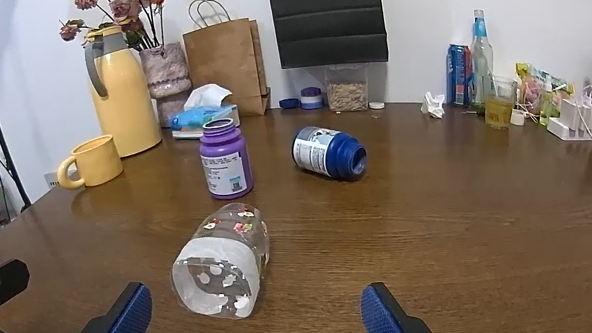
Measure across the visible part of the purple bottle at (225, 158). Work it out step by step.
Actual size ~ 6.0 cm
Edge pixels: (202, 163), (247, 154)
Size in the image = sqrt((247 - 202)**2 + (163 - 154)**2) = 46 px
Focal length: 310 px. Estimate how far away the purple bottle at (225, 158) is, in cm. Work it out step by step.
Depth = focal length * actual size / size in the image = 310 * 6.0 / 46 = 40.4 cm
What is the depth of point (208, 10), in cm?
74.4
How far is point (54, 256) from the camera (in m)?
0.361
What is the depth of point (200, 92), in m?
0.698
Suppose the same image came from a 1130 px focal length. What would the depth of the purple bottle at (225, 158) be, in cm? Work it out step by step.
Depth = focal length * actual size / size in the image = 1130 * 6.0 / 46 = 147.4 cm
